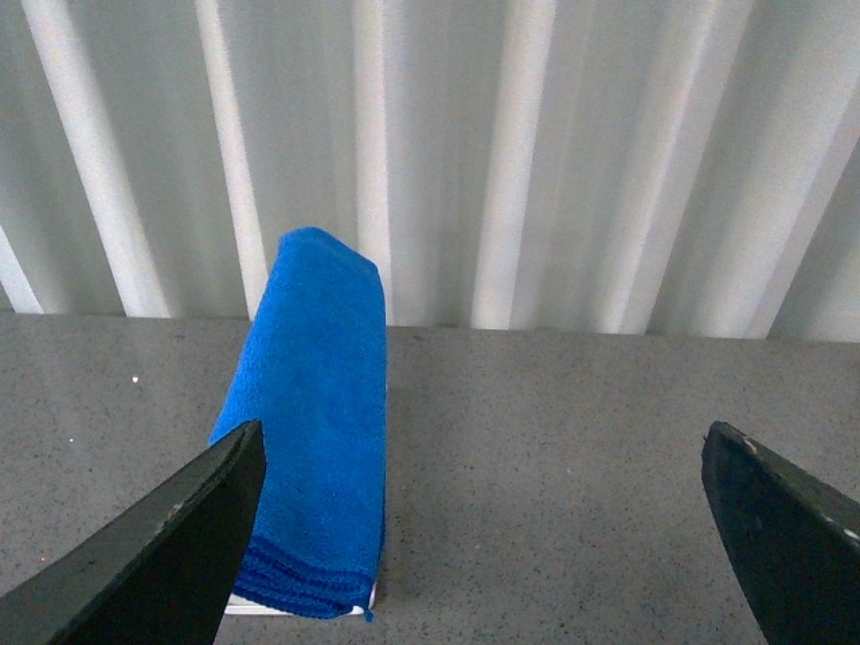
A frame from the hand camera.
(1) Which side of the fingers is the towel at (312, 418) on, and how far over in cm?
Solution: left by 7.2
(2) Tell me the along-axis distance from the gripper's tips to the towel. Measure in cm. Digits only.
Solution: 15.1
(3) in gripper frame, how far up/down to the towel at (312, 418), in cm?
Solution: down by 11.8
